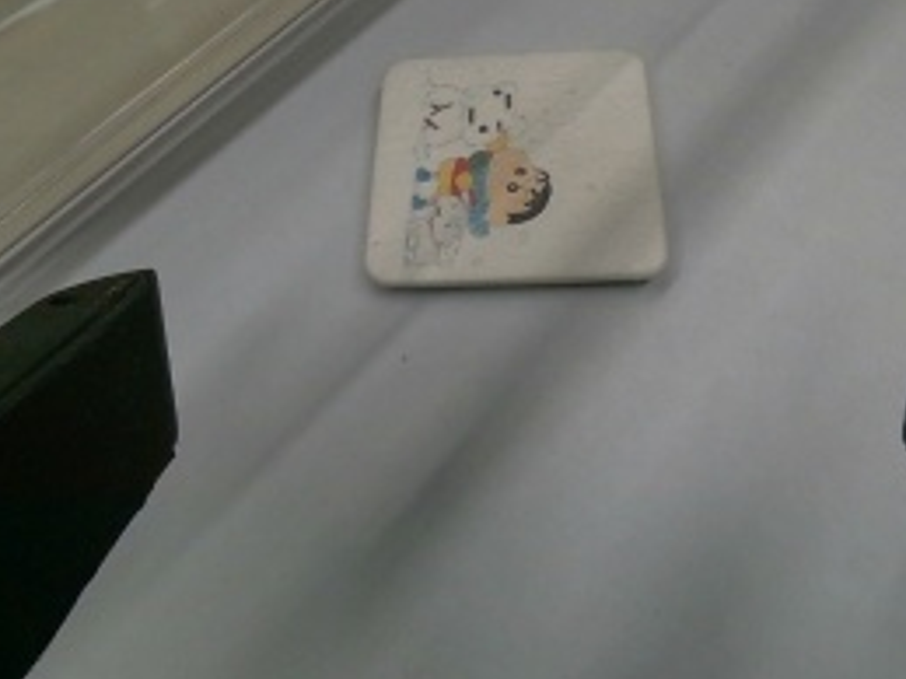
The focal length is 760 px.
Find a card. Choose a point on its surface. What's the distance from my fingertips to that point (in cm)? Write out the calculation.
Where the fingertips would meet: pixel (550, 301), depth ≈ 11.2 cm
Card: pixel (515, 190), depth ≈ 15.5 cm
Forward = object depth − fingertip depth = 15.5 − 11.2 = 4.3 cm
Right of the fingertips ≈ -0.3 cm
Down from the fingertips ≈ -2.2 cm
Distance = √(forward² + right² + down²) = √(4.3² + (-0.3)² + (-2.2)²) = 4.8 cm
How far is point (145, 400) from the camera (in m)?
0.084
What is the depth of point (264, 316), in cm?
15.1
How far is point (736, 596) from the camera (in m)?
0.120
